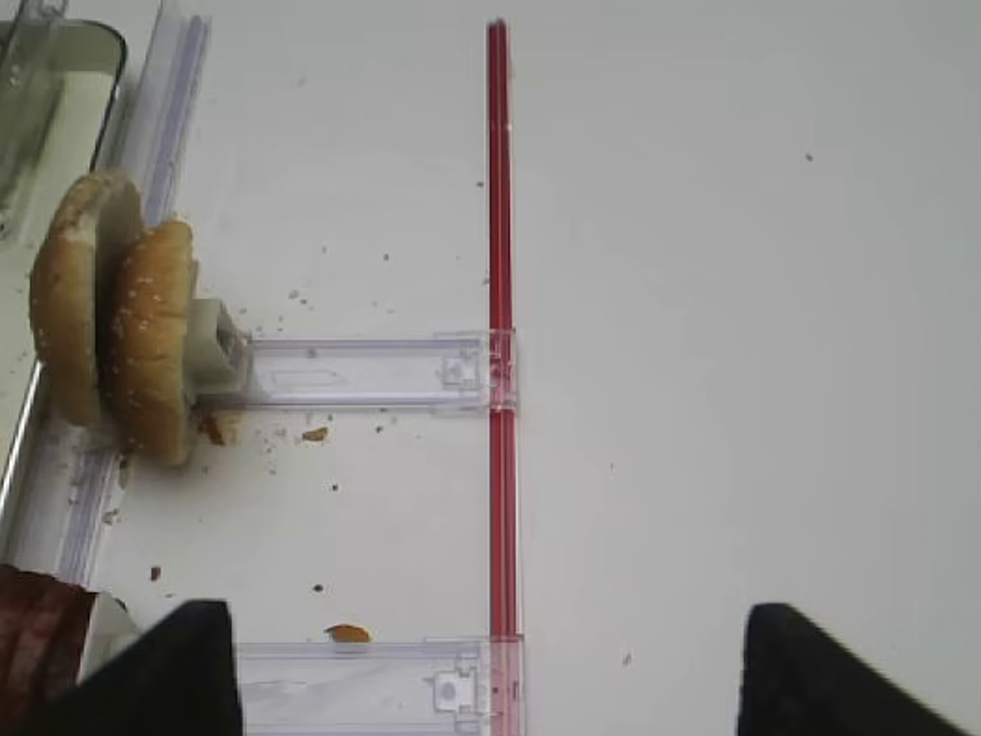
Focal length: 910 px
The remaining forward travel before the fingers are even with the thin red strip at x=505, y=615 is 19.1 centimetres.
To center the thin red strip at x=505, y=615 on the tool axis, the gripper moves 0.7 centimetres to the right and 11.9 centimetres down.
